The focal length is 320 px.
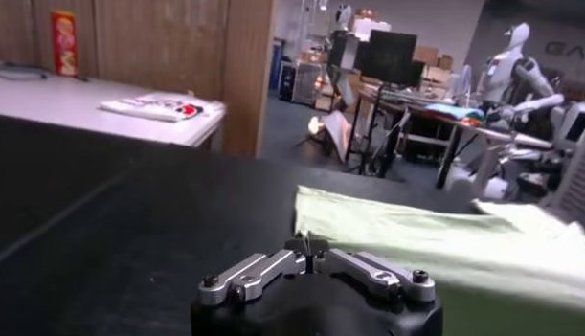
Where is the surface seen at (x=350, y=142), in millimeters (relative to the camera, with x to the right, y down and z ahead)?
(636, -281, 3428)

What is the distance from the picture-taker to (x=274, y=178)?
55.0 cm

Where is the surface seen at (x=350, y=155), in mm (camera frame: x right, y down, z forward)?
(671, -142, 3617)

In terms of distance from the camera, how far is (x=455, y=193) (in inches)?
24.91

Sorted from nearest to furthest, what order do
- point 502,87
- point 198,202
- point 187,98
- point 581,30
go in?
point 198,202 < point 187,98 < point 502,87 < point 581,30

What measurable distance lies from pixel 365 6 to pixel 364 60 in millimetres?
5643

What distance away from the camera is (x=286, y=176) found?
569mm

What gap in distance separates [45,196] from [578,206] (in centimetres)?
175.0

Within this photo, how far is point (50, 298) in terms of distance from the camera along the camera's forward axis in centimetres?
24.5

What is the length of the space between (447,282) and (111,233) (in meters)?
0.37

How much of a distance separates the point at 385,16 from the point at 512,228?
7569 mm

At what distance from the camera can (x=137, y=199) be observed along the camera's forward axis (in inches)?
16.05

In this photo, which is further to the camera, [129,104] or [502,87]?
[502,87]

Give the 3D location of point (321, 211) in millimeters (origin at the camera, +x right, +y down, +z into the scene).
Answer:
(42, 63, 462)

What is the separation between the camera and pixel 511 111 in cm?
241.6

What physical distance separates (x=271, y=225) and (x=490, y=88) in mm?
2903

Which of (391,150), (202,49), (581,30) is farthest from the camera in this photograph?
(581,30)

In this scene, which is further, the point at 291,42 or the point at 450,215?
the point at 291,42

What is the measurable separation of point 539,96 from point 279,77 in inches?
224.89

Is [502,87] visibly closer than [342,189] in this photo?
No

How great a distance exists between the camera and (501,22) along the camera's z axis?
21.761ft

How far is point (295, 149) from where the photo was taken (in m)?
3.52

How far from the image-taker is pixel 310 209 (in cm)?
46.3
